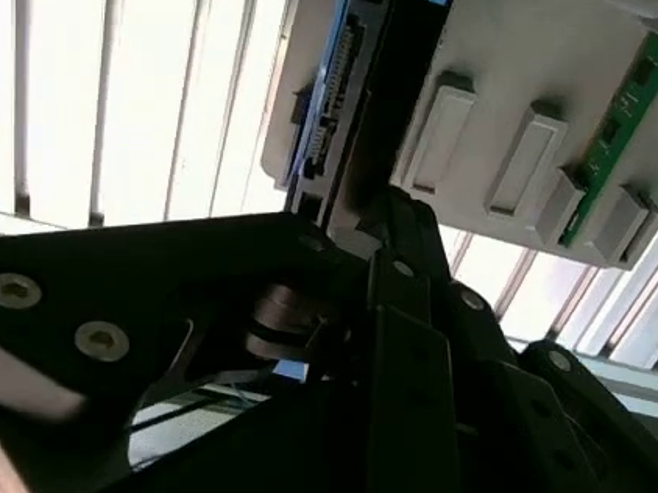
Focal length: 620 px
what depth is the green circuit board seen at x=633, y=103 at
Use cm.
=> 27.4 centimeters.
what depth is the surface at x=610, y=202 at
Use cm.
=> 31.8 centimeters.
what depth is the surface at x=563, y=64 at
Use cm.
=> 28.5 centimeters.
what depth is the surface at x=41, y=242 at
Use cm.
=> 8.5 centimeters.
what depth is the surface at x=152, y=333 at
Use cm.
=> 7.9 centimeters.
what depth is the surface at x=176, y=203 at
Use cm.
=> 34.0 centimeters.
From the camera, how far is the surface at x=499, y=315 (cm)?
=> 37.0 centimeters.
